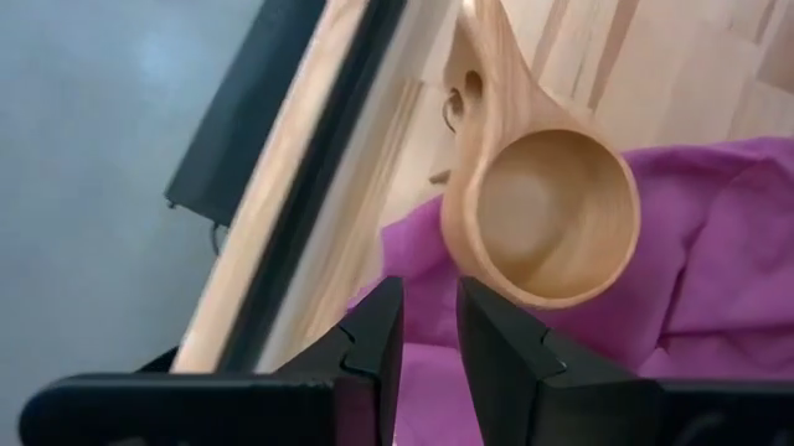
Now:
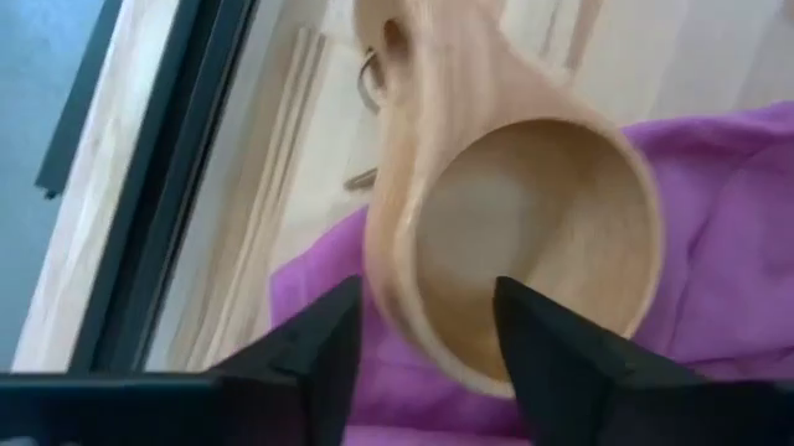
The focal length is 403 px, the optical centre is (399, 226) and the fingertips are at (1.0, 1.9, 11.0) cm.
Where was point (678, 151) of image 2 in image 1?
[672, 171]
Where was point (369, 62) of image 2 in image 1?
[450, 99]
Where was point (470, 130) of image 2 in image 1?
[516, 132]
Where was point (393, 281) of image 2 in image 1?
[464, 237]
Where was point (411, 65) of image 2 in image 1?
[482, 93]
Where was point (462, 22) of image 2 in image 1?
[513, 74]
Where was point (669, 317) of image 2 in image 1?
[664, 294]
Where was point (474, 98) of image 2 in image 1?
[518, 113]
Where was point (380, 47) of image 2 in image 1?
[462, 87]
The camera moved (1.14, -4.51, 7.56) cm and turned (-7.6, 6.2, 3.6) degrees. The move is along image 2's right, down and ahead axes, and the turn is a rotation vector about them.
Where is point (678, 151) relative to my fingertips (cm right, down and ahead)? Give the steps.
In image 1: (672, 171)
Lens distortion: small
With the camera's turn undone = (672, 171) rotated by (7.6, -6.2, -3.6) degrees = (614, 105)
Disparity in x = 614 − 678 = -64 px
Pixels from centre = 614 − 399 = 215 px
Depth = (focal length × move right − pixels from centre × move ahead) / disparity = (403 × 1.14 − 215 × 7.56) / (-64) = (459.42 − 1625.4) / (-64) = -1165.98 / (-64) = 18.2 cm
Right of the camera = (x − centre x) × depth / focal length = (678 − 399) × 18.2 / 403 = 12.6 cm
Down from the camera = (y − centre y) × depth / focal length = (151 − 226) × 18.2 / 403 = -3.4 cm
From the fingertips = (right, down, depth) − fingertips = (12.6, -3.4, 18.2) − (1.0, 1.9, 11.0) = (11.6, -5.3, 7.2) cm
Would the fingertips close on that exact spot? no
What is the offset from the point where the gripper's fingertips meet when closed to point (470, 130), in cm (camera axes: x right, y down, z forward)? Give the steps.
In image 1: (516, 132)
Lens distortion: small
With the camera's turn undone = (516, 132) rotated by (7.6, -6.2, -3.6) degrees = (466, 71)
Disparity in y = 71 − 130 = -59 px
Pixels from centre = 71 − 226 = -155 px
Depth = (focal length × move down − pixels from centre × move ahead) / disparity = (403 × (-4.51) − (-155) × 7.56) / (-59) = (-1817.53 − (-1171.8)) / (-59) = -645.73 / (-59) = 10.9 cm
Right of the camera = (x − centre x) × depth / focal length = (470 − 399) × 10.9 / 403 = 1.9 cm
Down from the camera = (y − centre y) × depth / focal length = (130 − 226) × 10.9 / 403 = -2.6 cm
From the fingertips = (right, down, depth) − fingertips = (1.9, -2.6, 10.9) − (1.0, 1.9, 11.0) = (0.9, -4.5, -0.1) cm
Would the fingertips close on that exact spot? no
